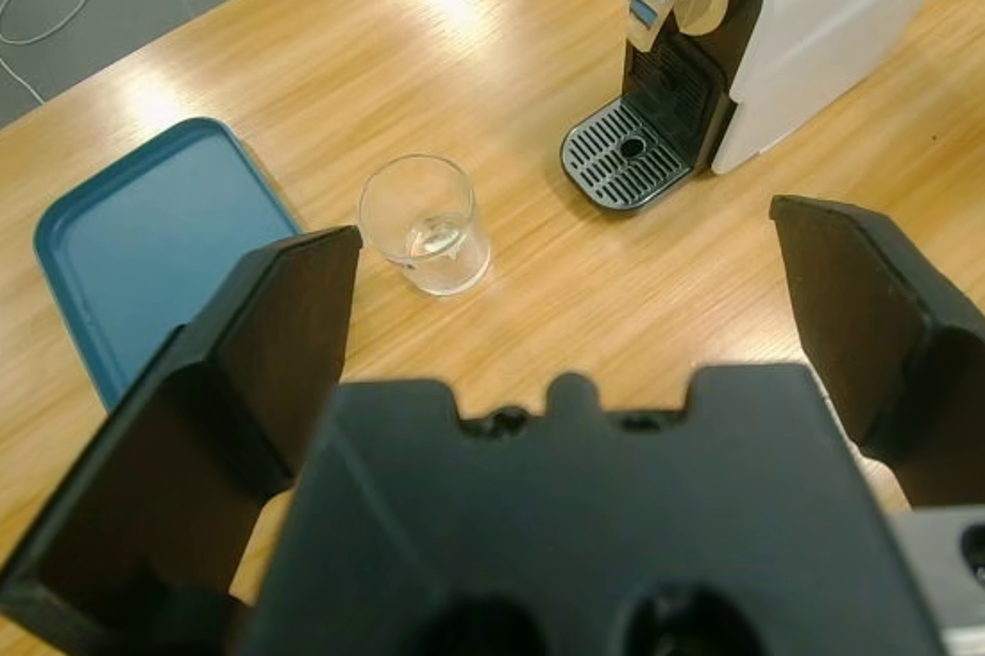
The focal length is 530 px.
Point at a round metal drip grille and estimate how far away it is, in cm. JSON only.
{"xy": [614, 156], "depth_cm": 39.8}
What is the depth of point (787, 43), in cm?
28.4
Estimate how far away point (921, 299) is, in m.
0.075
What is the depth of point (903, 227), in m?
0.398
